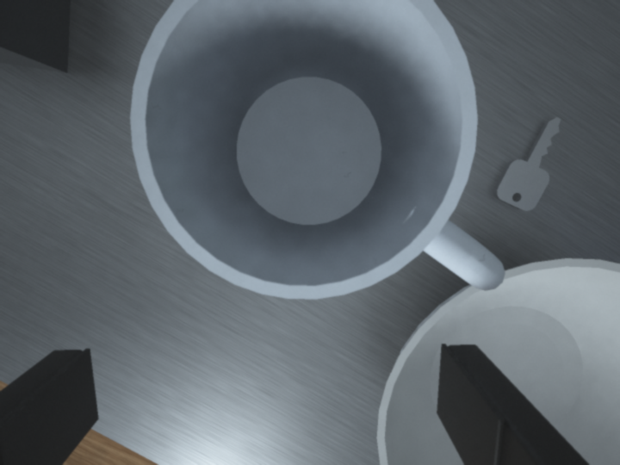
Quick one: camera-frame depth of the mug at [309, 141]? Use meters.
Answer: approximately 0.162 m
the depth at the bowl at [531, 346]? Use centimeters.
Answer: approximately 17.6 cm
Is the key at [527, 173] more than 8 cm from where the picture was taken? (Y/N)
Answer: Y
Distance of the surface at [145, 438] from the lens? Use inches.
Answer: approximately 7.5 in
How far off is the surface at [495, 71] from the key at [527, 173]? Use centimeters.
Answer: approximately 4.6 cm
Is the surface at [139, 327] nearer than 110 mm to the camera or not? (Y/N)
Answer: N
